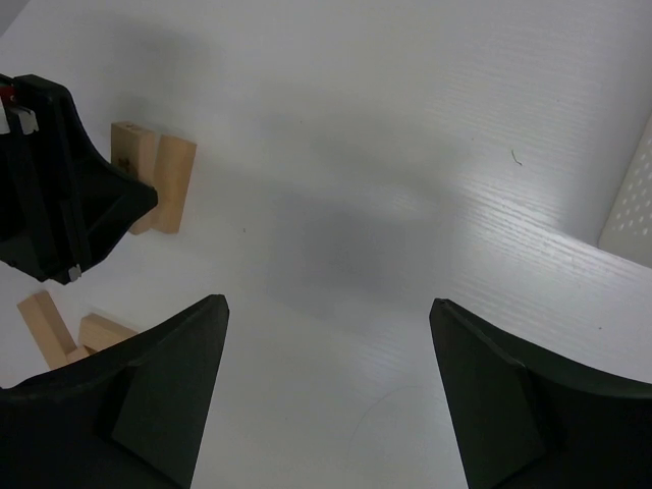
- Estimate how far from the lens the point at 332,47 is. I need it in centimeters. Number only.
= 27.9
- distance camera the point at 482,443
I need it in centimeters. Number only.
= 9.8
- How much is the distance from the point at 530,261 to the point at 332,47 (centimeters)? Number only.
= 20.1
- Any idea how far the point at 168,103 is from the point at 345,260 (centimeters)? Number only.
= 18.8
- What depth would a depth sensor at the camera report for the point at 345,260 (centimeters)? Number only.
= 30.0
